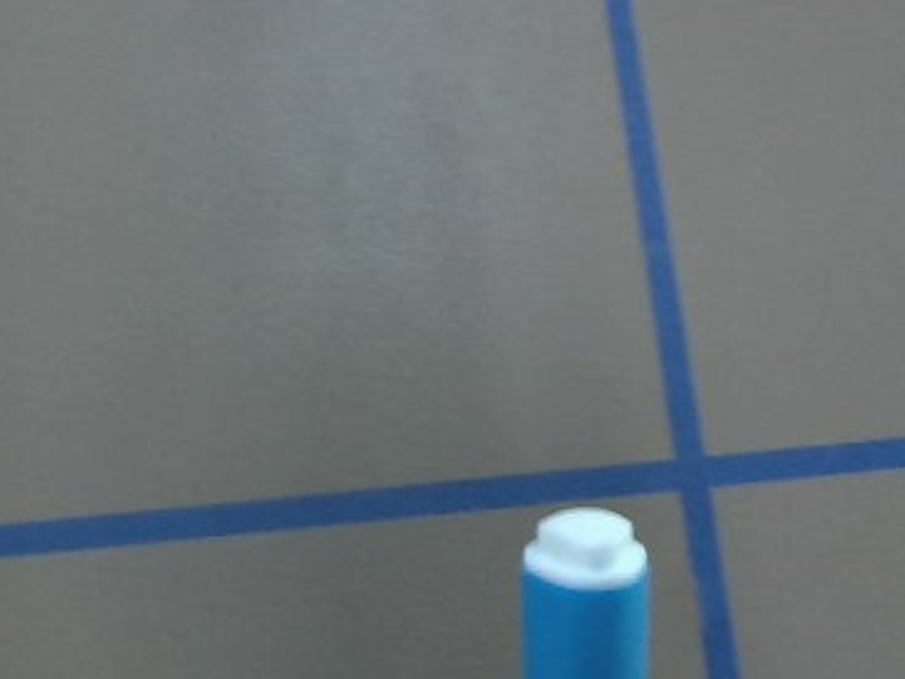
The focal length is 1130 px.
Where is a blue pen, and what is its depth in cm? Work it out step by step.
Position in the image: (584, 574)
Edge pixels: (525, 672), (648, 672)
Size in the image = 648 - 525 = 123 px
True size ≈ 2.0 cm
Depth = focal length · true size / size in the image = 1130 · 2.0 / 123 = 18.4 cm
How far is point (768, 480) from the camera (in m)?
0.37
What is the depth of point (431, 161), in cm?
40.8
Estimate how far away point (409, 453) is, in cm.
36.4
